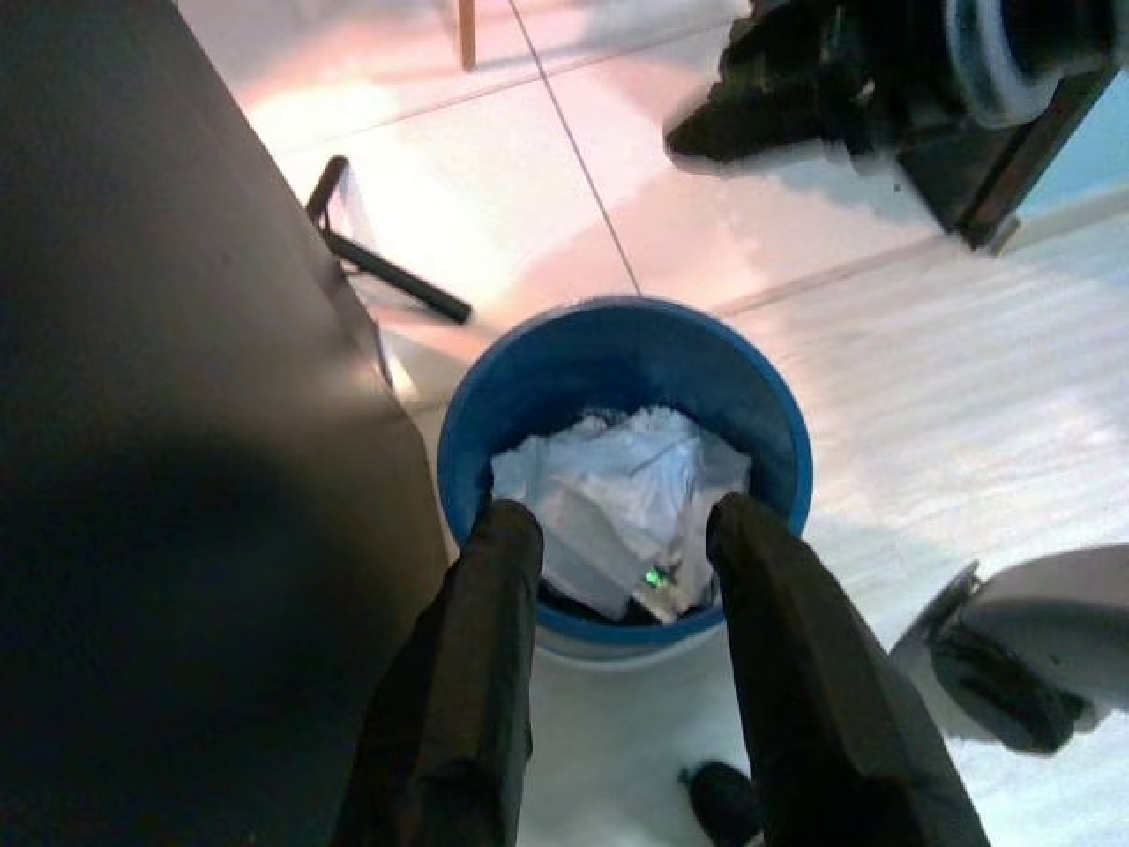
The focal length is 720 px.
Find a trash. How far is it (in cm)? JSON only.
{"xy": [621, 489], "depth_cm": 67.2}
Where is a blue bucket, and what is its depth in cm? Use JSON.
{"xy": [625, 353], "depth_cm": 65.8}
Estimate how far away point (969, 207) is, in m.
0.902
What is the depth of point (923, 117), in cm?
22.2
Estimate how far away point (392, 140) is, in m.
1.057
